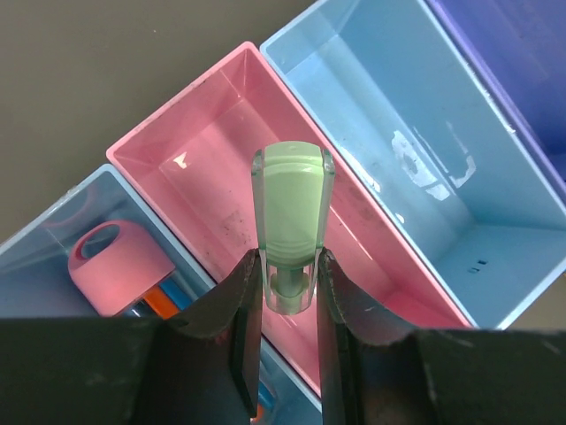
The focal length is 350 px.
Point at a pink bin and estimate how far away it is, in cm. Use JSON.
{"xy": [199, 177], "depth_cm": 20.6}
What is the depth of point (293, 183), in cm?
11.0
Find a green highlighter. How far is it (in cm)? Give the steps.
Location: (292, 208)
Edges: (256, 228), (325, 228)
Apparent size = 325 − 256 = 69 px
Real size ≈ 2.5 cm
Distance from the camera = focal length × real size ÷ apparent size = 350 × 2.5 ÷ 69 = 12.7 cm
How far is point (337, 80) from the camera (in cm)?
21.7
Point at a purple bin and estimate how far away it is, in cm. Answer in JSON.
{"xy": [522, 62], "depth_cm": 21.4}
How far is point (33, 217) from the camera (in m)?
0.20
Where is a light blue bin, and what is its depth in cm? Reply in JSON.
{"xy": [44, 230], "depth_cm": 14.4}
